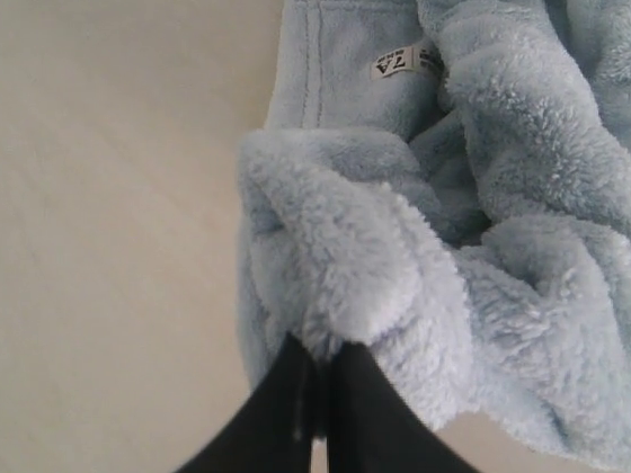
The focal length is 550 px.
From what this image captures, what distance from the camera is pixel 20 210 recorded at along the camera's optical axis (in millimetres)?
317

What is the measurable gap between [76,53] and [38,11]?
0.038 metres

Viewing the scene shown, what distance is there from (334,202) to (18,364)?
24.6 cm

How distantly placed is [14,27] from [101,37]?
0.058 metres

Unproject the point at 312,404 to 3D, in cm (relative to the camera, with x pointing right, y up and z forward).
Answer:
(0.0, -2.9, 9.7)

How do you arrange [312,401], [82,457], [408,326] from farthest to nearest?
1. [82,457]
2. [408,326]
3. [312,401]

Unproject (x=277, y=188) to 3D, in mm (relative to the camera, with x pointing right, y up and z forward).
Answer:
(-9, 12, 135)

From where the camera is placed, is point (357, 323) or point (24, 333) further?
point (24, 333)

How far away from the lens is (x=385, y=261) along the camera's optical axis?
0.402ft

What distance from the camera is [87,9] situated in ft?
1.087

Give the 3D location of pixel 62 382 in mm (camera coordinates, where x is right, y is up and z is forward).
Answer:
(-130, -75, 293)

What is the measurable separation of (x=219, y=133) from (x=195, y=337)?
110 mm

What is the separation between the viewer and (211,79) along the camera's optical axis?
1.026ft

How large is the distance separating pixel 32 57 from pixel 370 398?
1.080ft

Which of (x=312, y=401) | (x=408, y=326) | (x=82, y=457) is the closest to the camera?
(x=312, y=401)

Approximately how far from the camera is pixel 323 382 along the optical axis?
0.105 metres

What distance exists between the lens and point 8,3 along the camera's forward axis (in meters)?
0.340

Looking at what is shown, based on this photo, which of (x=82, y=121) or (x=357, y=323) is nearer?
(x=357, y=323)

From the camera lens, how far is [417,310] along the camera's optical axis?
0.414ft

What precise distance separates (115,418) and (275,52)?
0.691 ft

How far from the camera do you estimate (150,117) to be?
1.032 feet

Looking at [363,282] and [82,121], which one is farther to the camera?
[82,121]

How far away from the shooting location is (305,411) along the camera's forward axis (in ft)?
0.294
